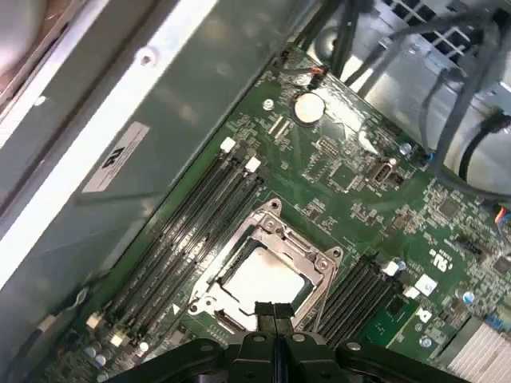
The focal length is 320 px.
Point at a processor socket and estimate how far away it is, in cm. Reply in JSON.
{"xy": [267, 263], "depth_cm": 21.9}
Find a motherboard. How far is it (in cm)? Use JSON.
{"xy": [309, 203], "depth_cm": 22.6}
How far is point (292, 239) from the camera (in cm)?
22.1
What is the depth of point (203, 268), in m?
0.226
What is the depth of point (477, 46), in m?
0.202
